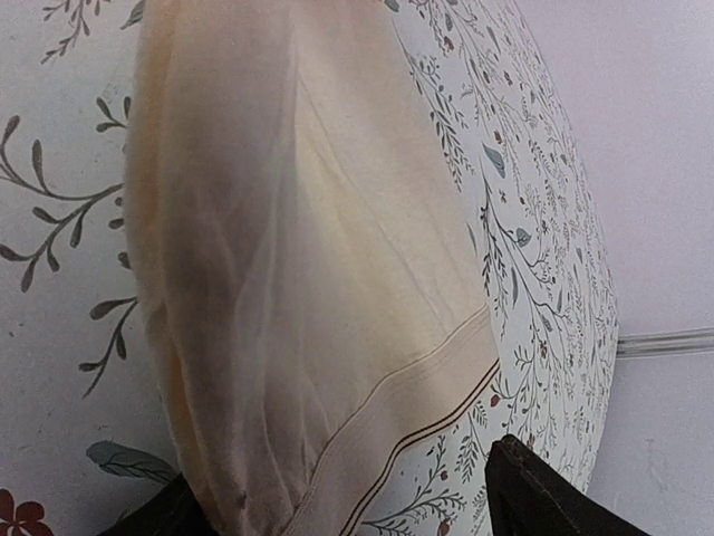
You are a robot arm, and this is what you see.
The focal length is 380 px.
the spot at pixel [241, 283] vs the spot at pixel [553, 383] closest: the spot at pixel [241, 283]
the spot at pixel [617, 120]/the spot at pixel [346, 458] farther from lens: the spot at pixel [617, 120]
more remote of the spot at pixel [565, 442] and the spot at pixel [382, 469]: the spot at pixel [565, 442]
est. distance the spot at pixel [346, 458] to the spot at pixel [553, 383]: 23.7 cm
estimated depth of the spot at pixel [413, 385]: 15.3 cm
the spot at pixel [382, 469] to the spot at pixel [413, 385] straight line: 3.7 cm
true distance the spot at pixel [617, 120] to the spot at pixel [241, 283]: 57.5 cm
